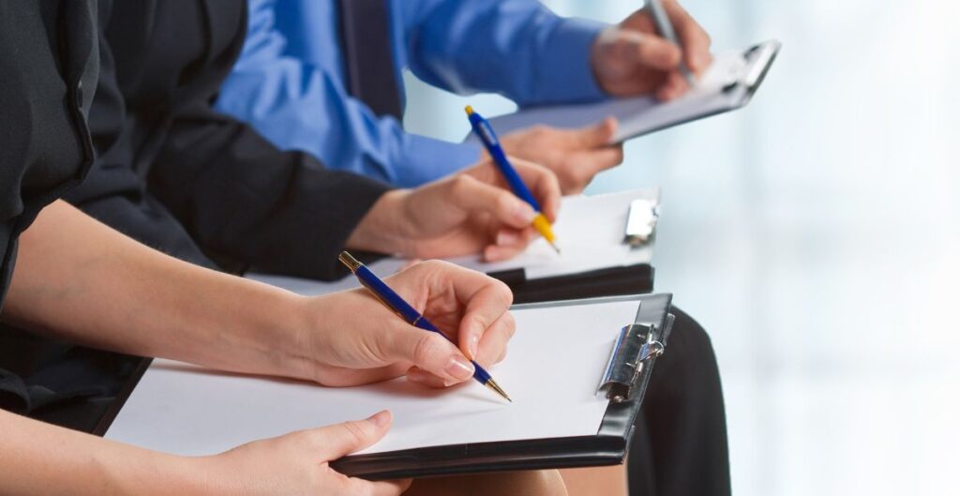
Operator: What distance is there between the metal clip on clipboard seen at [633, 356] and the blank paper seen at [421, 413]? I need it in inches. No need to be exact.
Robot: 5
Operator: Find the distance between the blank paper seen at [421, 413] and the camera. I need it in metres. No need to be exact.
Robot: 1.14
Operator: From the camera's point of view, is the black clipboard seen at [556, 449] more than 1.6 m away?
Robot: No.
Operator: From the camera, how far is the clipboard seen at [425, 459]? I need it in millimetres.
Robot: 1068
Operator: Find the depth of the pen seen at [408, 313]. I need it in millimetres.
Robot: 1155
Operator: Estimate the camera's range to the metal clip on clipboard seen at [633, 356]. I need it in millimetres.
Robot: 1131
